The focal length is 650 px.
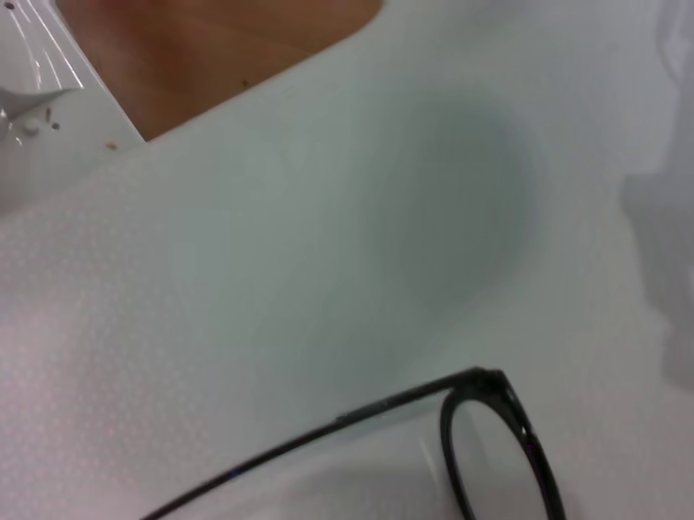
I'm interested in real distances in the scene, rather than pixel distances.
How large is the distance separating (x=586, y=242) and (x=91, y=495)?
0.19m

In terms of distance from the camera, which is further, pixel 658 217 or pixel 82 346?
pixel 658 217

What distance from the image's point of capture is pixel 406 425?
22.5 centimetres

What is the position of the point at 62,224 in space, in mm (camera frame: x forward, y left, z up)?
(197, 87, 11)

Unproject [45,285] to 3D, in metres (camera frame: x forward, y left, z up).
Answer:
(0.194, 0.090, -0.007)

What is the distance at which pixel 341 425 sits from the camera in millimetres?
217

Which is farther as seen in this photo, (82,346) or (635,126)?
(635,126)

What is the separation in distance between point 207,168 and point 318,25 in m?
0.07

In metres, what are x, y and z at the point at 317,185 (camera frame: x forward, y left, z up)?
(0.226, 0.013, 0.026)

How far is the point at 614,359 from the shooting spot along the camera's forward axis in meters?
0.25

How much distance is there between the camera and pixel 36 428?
187mm

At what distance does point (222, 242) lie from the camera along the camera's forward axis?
0.697 feet

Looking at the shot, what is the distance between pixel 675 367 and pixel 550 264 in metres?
0.07

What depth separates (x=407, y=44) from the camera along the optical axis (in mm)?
246

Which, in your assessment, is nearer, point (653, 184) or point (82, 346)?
point (82, 346)

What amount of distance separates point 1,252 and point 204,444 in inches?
3.21

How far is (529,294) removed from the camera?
0.25 meters

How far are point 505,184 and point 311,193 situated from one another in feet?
0.25

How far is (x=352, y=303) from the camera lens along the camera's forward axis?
0.22 meters

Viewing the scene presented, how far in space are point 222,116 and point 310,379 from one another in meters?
0.09

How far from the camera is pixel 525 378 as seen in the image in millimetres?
240
